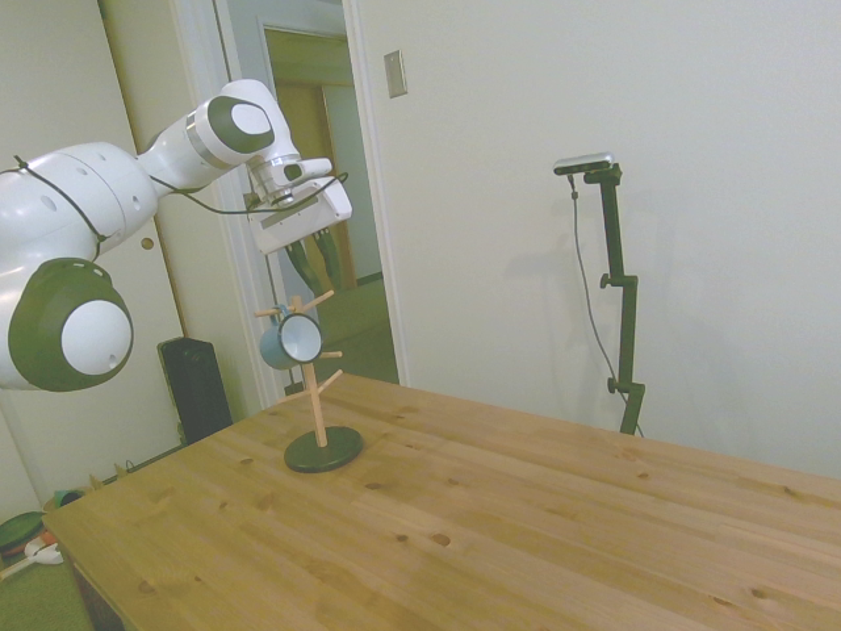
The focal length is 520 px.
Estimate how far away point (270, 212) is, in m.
0.86
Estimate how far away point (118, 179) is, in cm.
54.5
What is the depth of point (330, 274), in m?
0.85
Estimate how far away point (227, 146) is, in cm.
71.7
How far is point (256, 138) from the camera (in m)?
0.74
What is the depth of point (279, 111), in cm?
81.3
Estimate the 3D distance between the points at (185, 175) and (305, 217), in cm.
18.1
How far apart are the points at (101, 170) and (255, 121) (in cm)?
26.4
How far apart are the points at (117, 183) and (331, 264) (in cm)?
35.5
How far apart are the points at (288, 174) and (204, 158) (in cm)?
11.9
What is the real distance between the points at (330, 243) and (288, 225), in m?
0.07
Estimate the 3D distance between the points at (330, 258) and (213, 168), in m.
0.22
